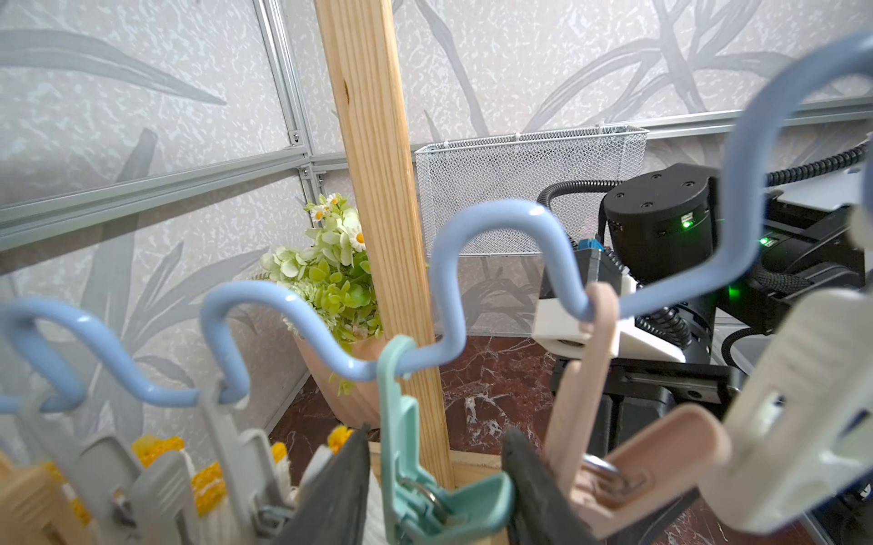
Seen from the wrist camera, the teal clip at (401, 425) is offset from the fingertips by 1.0 cm left.
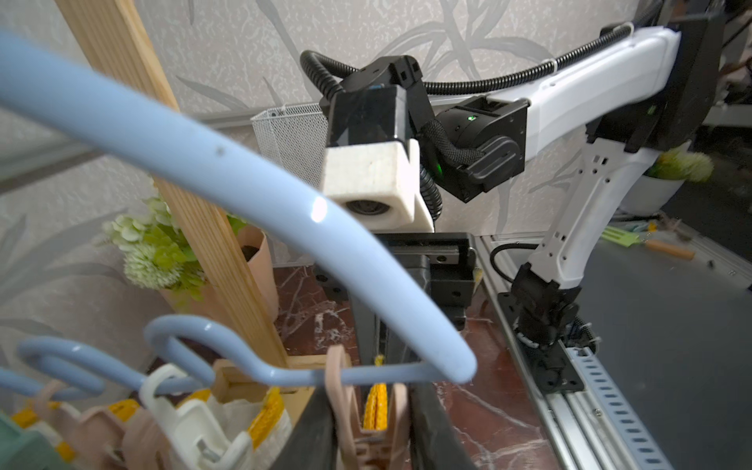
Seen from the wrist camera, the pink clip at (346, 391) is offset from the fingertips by 0.8 cm left.
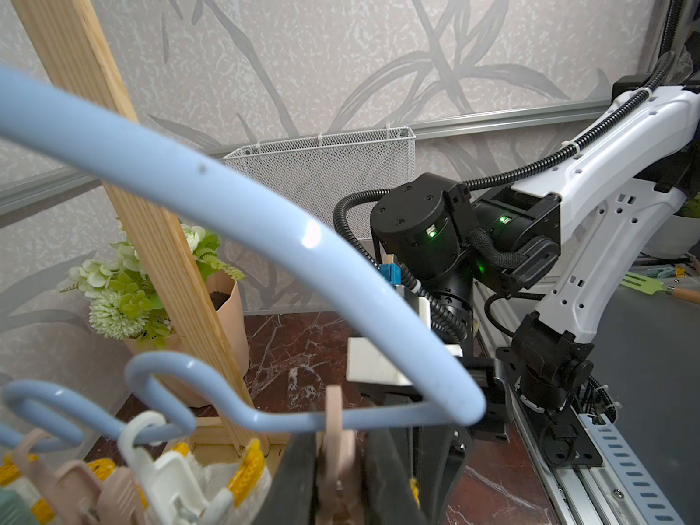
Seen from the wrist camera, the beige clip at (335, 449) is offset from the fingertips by 0.2 cm left.
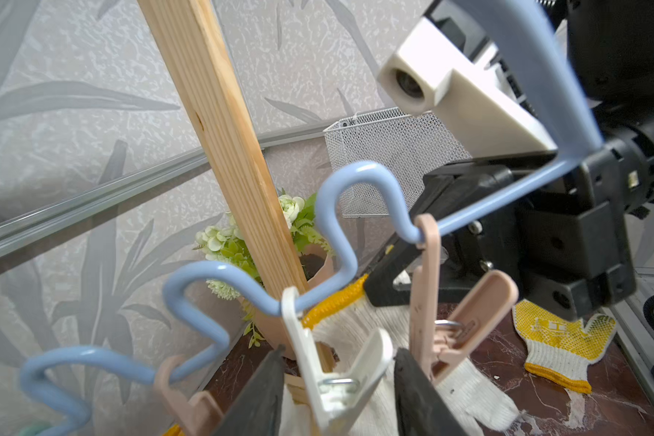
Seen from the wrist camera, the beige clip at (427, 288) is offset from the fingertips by 3.7 cm right.
